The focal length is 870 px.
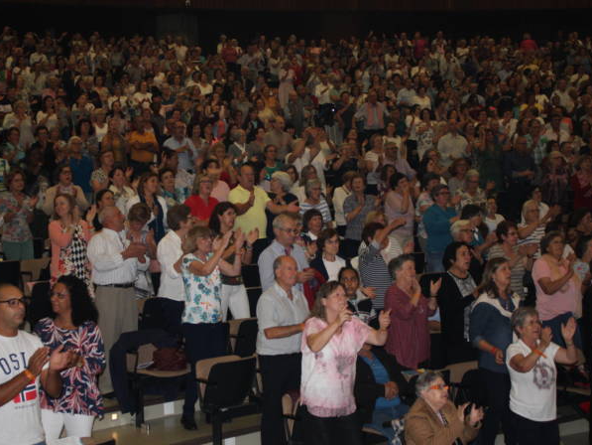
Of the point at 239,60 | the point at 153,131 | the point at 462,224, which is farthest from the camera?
the point at 239,60

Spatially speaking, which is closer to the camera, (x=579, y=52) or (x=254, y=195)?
(x=254, y=195)

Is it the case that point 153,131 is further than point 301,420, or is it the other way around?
point 153,131

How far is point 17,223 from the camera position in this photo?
330 inches

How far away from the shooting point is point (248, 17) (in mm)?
22835

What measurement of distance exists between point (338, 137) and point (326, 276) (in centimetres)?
810

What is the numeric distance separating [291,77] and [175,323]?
10282 mm

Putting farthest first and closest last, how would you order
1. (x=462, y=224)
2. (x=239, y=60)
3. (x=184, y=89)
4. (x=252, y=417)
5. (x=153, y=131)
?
(x=239, y=60)
(x=184, y=89)
(x=153, y=131)
(x=462, y=224)
(x=252, y=417)

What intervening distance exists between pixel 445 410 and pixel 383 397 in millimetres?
834

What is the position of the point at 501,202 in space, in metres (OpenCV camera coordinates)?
(2.81, -0.28, 11.99)

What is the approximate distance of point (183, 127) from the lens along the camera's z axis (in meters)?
11.3

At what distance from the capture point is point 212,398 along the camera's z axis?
595 centimetres

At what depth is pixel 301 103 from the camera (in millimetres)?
14804

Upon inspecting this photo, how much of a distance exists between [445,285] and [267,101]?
8236 mm

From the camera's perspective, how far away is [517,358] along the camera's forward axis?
5.59 m

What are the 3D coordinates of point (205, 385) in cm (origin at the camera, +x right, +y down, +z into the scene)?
(-62, 113, 600)

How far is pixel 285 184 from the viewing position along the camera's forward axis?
406 inches

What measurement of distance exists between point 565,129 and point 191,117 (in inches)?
233

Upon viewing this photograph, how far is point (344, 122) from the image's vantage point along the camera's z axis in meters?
15.0

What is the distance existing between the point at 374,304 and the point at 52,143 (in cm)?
536

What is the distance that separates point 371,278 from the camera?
739 cm

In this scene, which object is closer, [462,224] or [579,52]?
[462,224]

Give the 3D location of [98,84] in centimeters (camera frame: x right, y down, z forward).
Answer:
(-325, -226, 1426)
